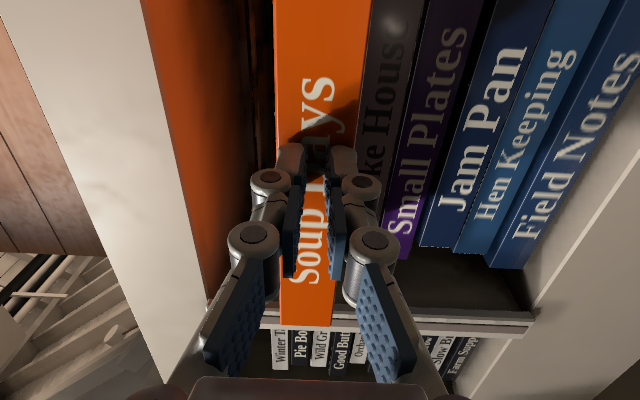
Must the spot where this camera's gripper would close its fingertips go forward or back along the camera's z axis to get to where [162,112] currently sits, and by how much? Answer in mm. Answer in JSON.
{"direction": "forward", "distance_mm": 65}

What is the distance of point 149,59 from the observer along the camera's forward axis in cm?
18.7

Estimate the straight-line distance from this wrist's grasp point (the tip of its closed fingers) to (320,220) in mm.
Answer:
38

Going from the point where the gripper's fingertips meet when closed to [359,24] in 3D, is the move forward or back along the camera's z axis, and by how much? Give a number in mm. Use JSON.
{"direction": "back", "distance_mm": 20}

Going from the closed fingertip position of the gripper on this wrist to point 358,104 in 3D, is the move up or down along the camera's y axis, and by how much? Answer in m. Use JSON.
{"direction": "up", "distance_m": 0.034}

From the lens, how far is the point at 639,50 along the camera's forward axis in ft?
0.67

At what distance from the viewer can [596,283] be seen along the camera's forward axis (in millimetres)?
294

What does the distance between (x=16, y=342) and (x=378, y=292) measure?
13.717 ft

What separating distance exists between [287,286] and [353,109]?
11.8cm

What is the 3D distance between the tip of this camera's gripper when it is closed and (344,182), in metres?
0.02

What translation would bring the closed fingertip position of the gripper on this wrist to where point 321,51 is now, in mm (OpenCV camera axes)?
(2, -51, -14)

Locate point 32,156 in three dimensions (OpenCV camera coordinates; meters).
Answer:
(-0.751, -0.114, 0.856)

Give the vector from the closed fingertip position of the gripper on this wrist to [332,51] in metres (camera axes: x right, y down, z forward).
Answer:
(0.007, -0.051, -0.014)

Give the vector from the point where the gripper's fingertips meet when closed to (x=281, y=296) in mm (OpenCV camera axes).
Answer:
(-23, 68, 70)

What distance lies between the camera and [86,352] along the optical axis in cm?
276.4

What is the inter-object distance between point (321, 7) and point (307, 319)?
0.18 m

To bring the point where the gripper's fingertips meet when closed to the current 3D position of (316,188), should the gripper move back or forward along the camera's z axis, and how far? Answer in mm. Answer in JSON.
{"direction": "forward", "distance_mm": 22}

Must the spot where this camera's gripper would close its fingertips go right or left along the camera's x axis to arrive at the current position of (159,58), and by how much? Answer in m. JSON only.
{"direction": "left", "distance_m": 0.092}

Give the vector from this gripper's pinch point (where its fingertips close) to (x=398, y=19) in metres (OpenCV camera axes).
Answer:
(0.049, -0.102, 0.057)

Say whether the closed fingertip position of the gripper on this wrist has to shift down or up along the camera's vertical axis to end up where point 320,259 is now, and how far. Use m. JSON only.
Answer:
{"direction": "down", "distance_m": 0.040}
